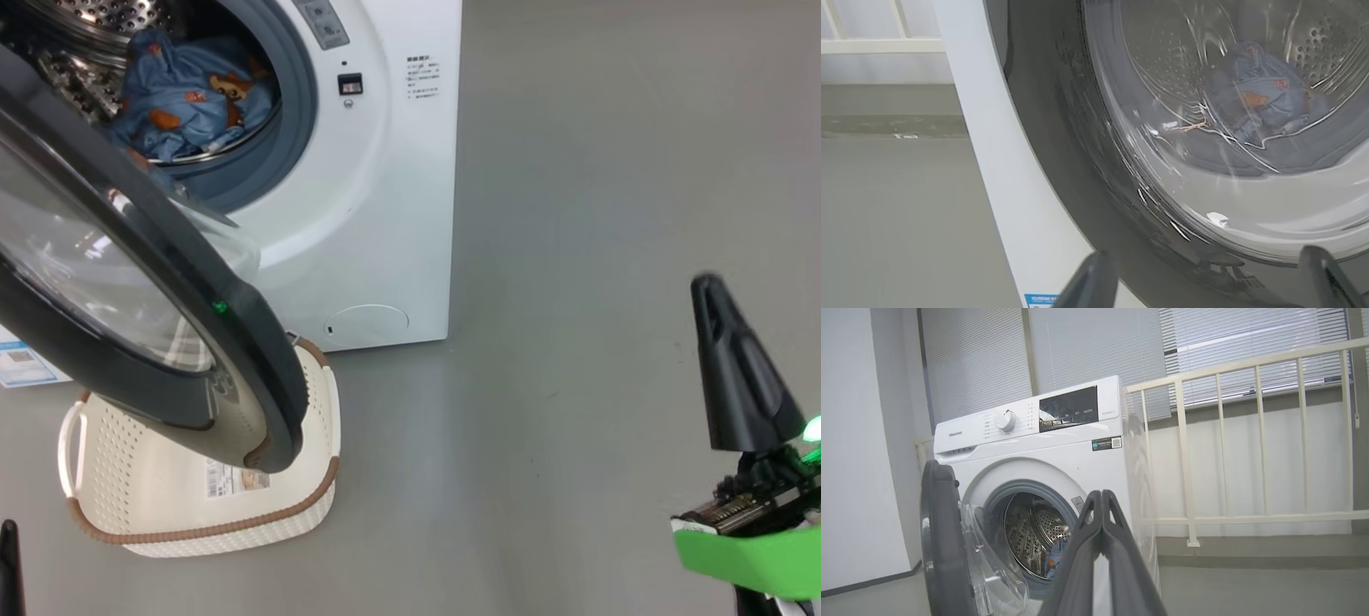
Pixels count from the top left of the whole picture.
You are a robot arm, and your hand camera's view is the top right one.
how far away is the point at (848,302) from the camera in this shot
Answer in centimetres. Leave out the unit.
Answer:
79.8
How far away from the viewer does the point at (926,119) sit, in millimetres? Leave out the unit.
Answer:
1231
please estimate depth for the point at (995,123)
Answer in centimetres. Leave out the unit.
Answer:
47.6
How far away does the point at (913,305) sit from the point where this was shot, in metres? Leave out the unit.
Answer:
0.773
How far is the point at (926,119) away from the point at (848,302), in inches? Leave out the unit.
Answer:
21.0
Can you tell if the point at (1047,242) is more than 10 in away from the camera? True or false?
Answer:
true
